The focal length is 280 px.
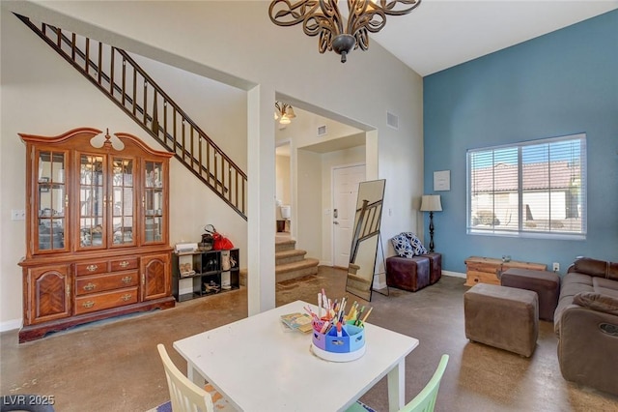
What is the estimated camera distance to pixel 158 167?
3.71 m

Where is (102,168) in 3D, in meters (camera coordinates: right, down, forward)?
(-2.37, -0.43, 3.27)

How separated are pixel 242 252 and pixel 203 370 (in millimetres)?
3900

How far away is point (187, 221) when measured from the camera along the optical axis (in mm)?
4336

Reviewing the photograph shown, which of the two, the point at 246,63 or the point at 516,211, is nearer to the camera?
the point at 246,63

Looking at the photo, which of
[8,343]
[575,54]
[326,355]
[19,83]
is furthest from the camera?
[575,54]

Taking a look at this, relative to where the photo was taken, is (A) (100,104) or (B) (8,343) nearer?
(B) (8,343)

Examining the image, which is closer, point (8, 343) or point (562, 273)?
point (8, 343)

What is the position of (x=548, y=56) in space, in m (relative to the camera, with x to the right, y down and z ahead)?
(3.62, -2.25, 4.30)

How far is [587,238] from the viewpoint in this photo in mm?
3990

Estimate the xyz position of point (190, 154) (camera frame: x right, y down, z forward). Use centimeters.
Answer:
(-195, -85, 470)

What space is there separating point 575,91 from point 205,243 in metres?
5.80

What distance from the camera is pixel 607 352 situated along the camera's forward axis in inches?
75.2

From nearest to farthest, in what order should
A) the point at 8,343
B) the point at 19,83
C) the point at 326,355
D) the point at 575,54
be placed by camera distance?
the point at 326,355
the point at 8,343
the point at 19,83
the point at 575,54

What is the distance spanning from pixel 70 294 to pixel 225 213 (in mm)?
2252

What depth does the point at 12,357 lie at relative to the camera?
245cm

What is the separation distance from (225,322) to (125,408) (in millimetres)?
1402

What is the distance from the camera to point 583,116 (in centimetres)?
402

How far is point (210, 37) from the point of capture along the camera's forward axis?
2.49 metres

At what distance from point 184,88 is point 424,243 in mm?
5248

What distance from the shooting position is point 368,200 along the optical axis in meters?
4.46

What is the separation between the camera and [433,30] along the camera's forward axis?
4.20 m

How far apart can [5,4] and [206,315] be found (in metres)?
3.08
